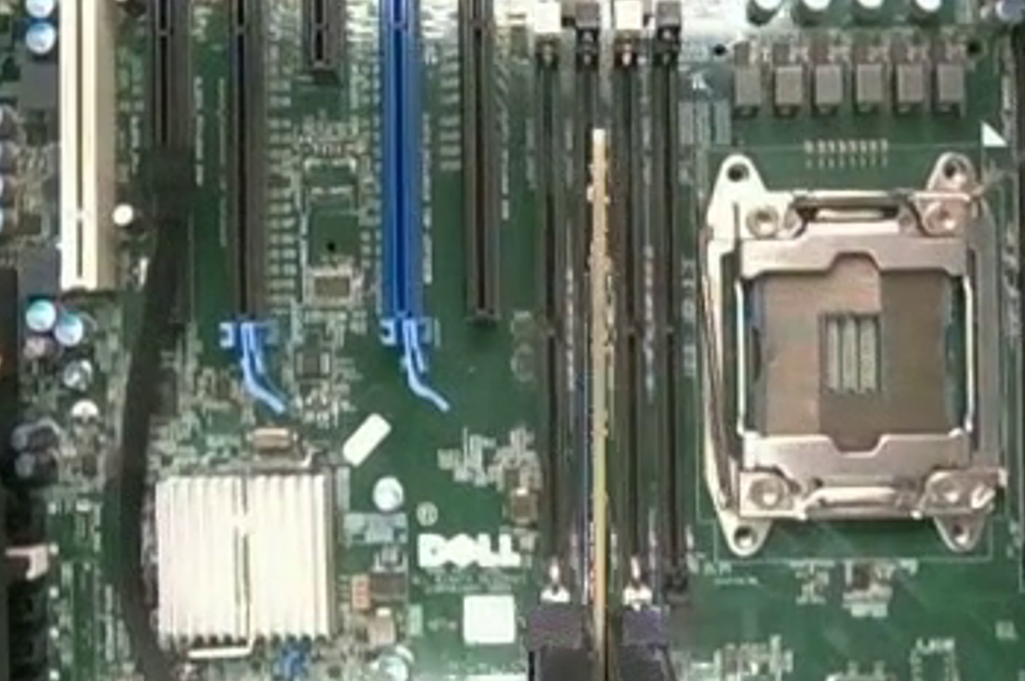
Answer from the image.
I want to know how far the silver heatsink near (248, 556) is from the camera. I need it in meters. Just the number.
0.302
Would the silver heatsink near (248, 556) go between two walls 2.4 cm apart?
No
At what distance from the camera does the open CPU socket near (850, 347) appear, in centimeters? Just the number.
30.2
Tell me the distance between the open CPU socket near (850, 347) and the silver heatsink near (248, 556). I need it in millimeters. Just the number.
166
